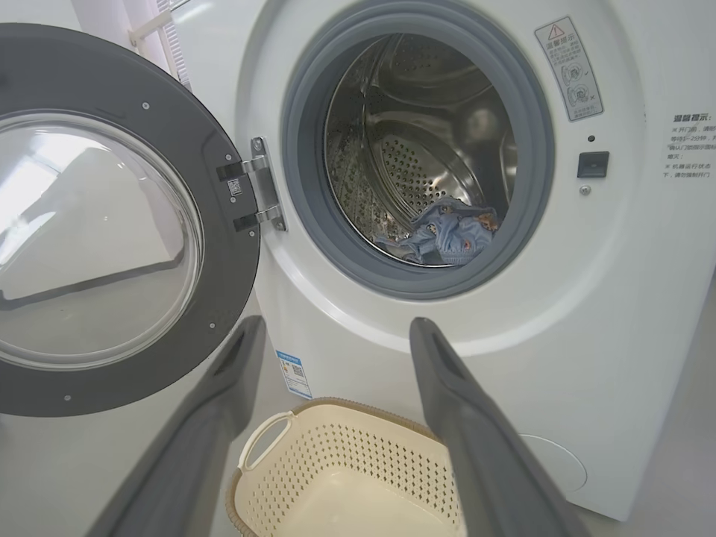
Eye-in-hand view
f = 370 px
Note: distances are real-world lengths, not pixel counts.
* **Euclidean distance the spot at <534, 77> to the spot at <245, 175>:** 0.362 meters
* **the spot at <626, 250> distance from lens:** 0.336 meters
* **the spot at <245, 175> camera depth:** 0.519 meters
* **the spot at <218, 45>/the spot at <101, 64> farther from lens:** the spot at <218, 45>
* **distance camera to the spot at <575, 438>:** 0.441 meters
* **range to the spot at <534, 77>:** 0.339 meters
